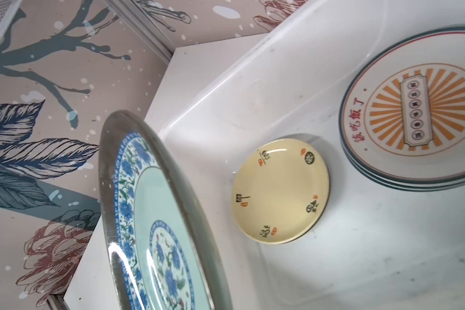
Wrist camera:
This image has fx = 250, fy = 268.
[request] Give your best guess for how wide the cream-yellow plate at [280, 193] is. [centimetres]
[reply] 15.1cm, roughly.
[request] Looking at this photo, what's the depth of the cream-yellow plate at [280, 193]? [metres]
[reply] About 0.378m.
